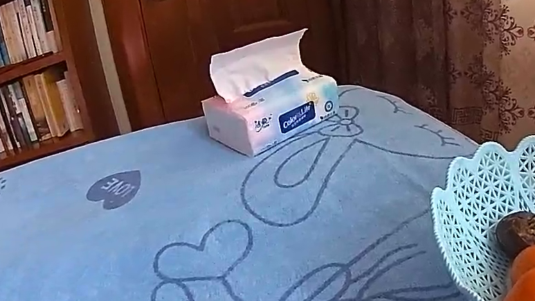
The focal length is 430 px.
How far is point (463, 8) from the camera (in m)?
0.942
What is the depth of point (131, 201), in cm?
37.1
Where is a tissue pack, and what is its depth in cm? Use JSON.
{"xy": [269, 113], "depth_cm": 42.0}
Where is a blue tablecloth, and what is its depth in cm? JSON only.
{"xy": [100, 269], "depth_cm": 29.3}
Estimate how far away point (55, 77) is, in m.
1.074
